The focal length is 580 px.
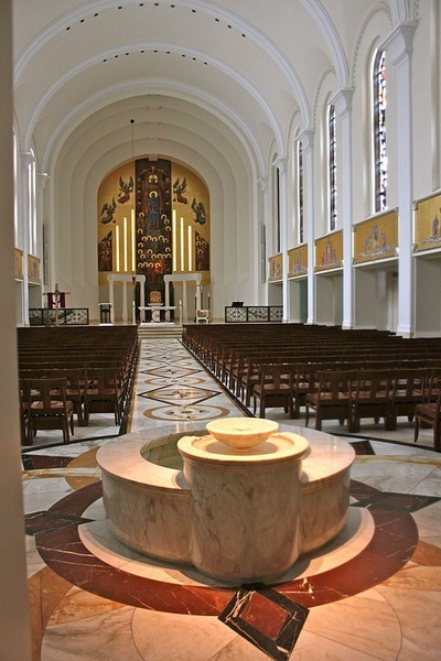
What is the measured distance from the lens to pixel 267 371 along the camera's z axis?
7324mm

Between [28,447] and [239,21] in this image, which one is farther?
[239,21]

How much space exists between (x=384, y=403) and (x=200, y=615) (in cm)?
444

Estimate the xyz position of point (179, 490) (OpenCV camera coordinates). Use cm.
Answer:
(-22, 86, 311)

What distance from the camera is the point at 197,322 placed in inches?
1133

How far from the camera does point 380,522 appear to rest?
3713mm

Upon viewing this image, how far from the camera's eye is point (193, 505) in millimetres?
3027

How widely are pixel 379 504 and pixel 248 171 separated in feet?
97.1

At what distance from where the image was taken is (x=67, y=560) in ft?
10.6

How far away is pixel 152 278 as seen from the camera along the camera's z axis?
34.3 metres

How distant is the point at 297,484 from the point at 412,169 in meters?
12.0

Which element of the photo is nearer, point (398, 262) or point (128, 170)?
point (398, 262)

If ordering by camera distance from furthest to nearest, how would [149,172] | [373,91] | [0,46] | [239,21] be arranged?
[149,172], [239,21], [373,91], [0,46]

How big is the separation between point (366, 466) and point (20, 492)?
3.82 m

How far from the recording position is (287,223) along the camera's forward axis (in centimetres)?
2494

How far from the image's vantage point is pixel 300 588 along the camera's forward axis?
2.88 meters

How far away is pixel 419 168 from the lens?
13.1 m

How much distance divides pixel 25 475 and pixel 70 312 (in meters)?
21.9

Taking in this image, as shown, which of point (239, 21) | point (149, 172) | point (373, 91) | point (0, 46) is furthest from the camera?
point (149, 172)

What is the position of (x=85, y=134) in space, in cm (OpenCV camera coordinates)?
(-725, -1051, 3131)

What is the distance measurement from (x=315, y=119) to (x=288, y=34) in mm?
3035

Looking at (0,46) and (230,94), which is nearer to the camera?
(0,46)

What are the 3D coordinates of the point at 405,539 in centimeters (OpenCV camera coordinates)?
(110, 124, 346)
